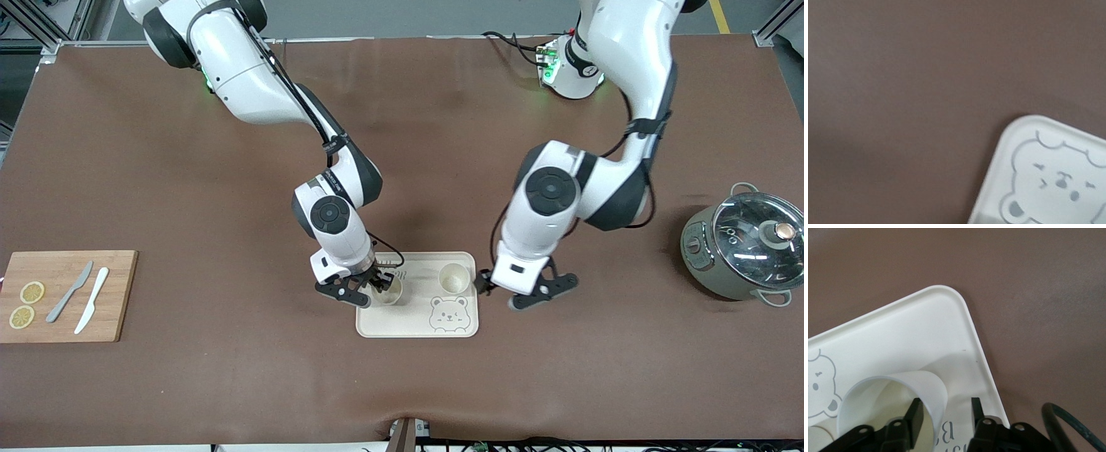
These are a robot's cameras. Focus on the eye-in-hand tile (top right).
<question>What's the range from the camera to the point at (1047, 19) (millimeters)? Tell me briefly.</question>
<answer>363 mm.</answer>
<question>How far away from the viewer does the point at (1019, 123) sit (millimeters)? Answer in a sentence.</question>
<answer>I'd estimate 351 mm.</answer>
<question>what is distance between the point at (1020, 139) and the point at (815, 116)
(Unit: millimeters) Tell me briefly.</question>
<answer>About 191 mm.</answer>
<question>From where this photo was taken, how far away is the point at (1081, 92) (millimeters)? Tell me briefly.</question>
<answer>Looks like 363 mm.</answer>
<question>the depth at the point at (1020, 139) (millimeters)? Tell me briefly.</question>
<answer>Close to 357 mm.</answer>
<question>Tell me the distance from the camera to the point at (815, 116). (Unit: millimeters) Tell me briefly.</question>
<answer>Looks like 354 mm.</answer>
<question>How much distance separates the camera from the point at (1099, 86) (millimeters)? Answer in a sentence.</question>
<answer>Its depth is about 364 mm.</answer>
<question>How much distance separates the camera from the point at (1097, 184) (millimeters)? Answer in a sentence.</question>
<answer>I'd estimate 359 mm.</answer>
